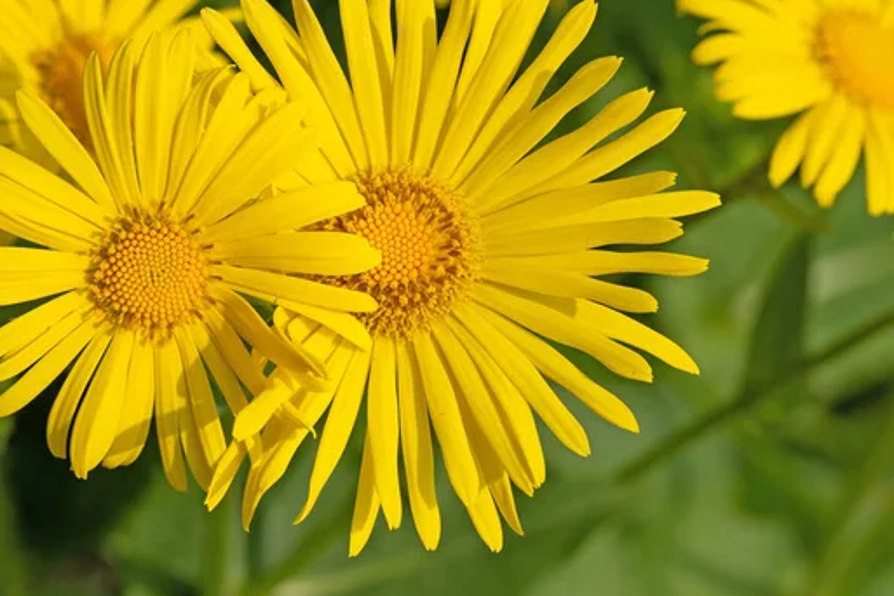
The flower disc floret near (412,250) closer than 0.093 m to the lens? Return a boolean. False
Using depth, how far is the flower disc floret near (412,250) from pixel (478,589) (metres)? 0.066 m.
Is the yellow flower near (466,237) nearer the camera than pixel (478,589) is? Return a boolean. True
Of pixel (162,297) and pixel (94,7), which lies nearer to the camera? Pixel (162,297).
What's the straight distance from pixel (94,7) over to the yellow flower near (466,237) (metres)? 0.048 m.
What is the depth value of pixel (365,18) (metres)? 0.170 m.
